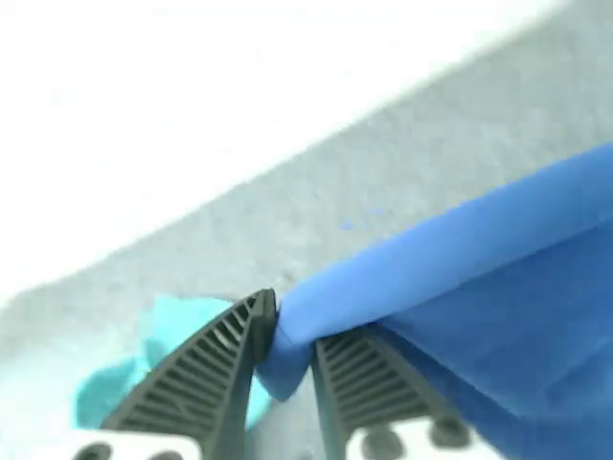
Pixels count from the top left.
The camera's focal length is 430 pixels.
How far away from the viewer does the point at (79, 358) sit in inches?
19.2
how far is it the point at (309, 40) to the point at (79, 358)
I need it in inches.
16.6
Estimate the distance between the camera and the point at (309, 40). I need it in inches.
16.7
